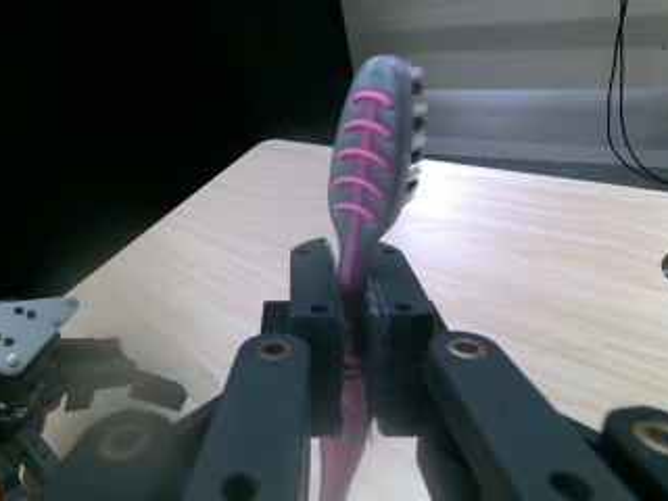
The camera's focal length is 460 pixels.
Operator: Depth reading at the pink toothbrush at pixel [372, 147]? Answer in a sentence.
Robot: The estimated depth of the pink toothbrush at pixel [372, 147] from the camera is 8.3 centimeters.
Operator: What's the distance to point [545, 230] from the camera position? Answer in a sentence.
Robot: Point [545, 230] sits 40.6 centimeters from the camera.
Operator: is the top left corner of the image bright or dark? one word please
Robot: dark
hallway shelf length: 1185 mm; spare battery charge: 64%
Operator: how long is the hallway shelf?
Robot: the hallway shelf is 1185 mm long.
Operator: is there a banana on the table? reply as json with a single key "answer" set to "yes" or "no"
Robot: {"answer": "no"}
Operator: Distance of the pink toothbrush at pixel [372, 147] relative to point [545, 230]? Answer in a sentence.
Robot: The distance of point [545, 230] from the pink toothbrush at pixel [372, 147] is about 36.8 centimeters.
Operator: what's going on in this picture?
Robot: a black robot gripper is holding a grey and pink toothbrush upright above a light wood table.
